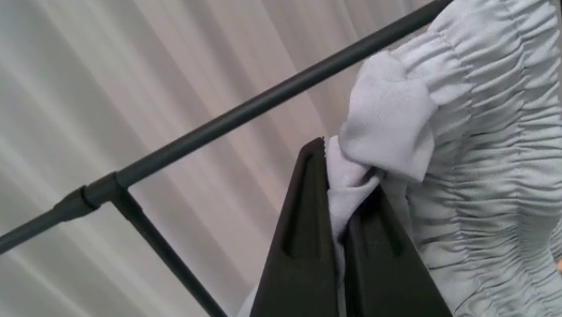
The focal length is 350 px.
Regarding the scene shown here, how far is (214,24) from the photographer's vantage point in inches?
39.19

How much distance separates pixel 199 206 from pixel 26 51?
630 millimetres

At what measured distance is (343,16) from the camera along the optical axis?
3.381ft

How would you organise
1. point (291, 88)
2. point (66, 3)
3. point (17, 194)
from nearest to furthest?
1. point (291, 88)
2. point (66, 3)
3. point (17, 194)

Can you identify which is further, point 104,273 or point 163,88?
point 104,273

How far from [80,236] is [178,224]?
0.966 feet

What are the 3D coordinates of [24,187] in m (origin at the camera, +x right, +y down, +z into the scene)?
(-0.741, 0.085, 1.033)

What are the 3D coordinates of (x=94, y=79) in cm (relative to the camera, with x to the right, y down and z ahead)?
(-51.0, -21.7, 97.6)

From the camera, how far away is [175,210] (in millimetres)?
1142

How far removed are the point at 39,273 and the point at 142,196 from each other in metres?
0.41

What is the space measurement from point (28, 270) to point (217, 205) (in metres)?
0.61

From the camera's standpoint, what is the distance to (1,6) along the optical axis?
867 mm

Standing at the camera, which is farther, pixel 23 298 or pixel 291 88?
pixel 23 298

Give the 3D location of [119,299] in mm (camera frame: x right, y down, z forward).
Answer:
(-557, 489, 1221)

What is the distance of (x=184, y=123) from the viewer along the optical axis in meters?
1.06

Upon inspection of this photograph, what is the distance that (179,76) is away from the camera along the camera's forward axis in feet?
3.33

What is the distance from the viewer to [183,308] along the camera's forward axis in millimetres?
1272

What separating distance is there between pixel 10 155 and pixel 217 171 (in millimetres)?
571

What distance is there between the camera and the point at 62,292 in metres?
1.16

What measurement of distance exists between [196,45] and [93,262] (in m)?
0.78

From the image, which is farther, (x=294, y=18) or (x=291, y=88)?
(x=294, y=18)

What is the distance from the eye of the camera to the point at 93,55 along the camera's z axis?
94.9cm

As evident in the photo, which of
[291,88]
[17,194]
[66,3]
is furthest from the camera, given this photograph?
[17,194]
